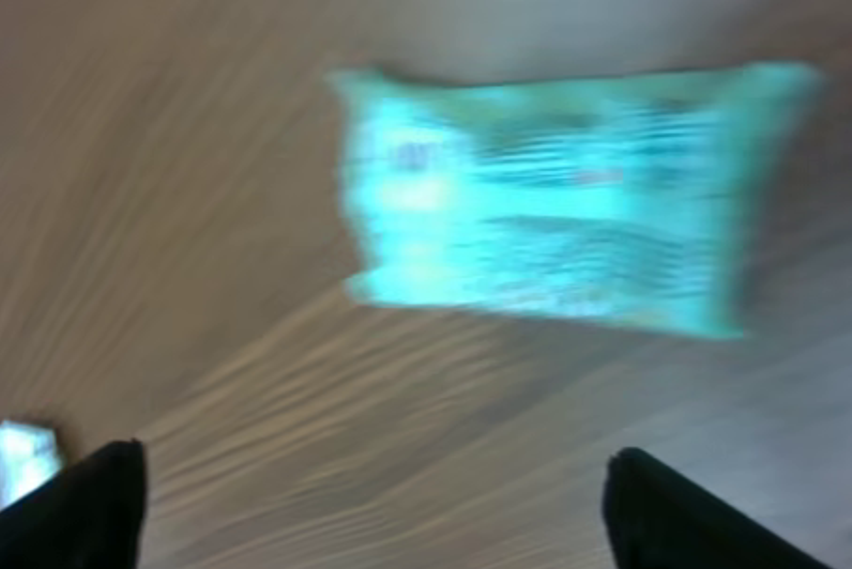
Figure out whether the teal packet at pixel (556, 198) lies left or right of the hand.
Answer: right
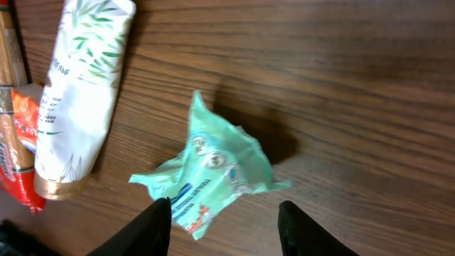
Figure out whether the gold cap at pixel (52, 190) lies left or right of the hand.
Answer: left
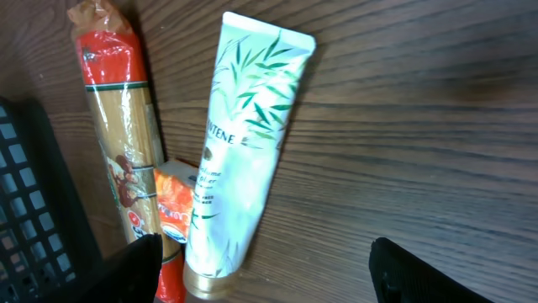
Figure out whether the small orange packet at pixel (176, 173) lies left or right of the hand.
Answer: left
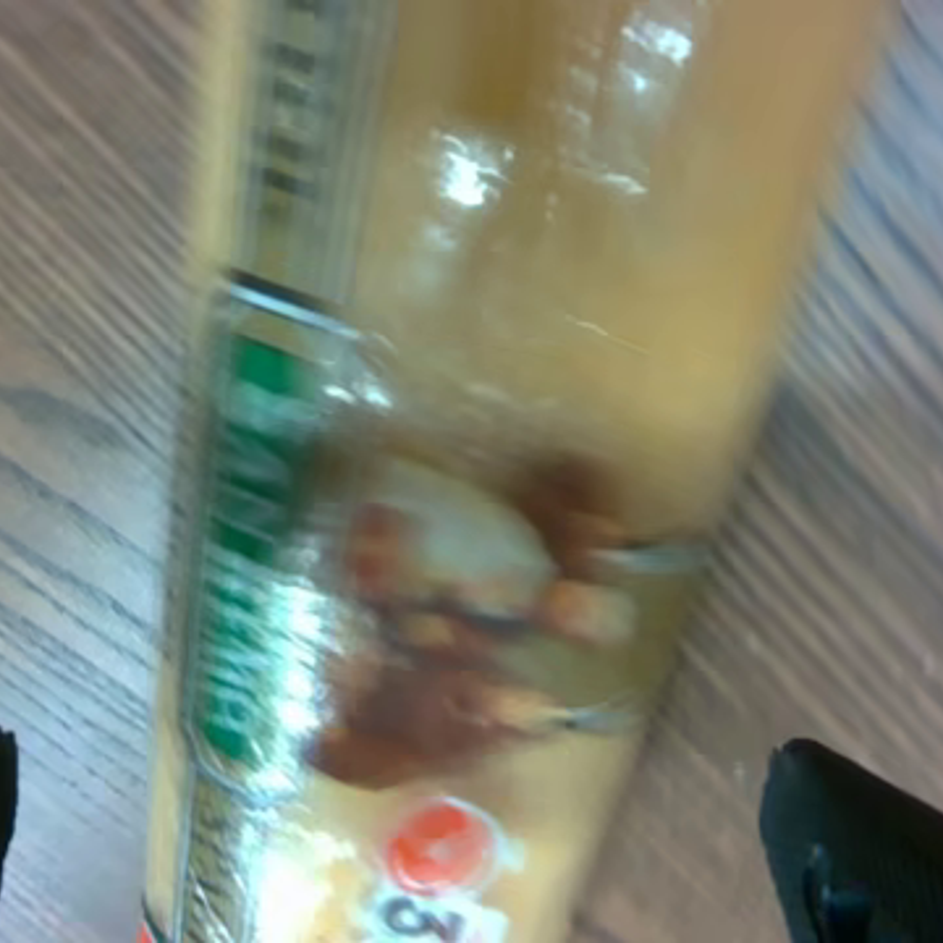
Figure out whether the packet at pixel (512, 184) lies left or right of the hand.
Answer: right
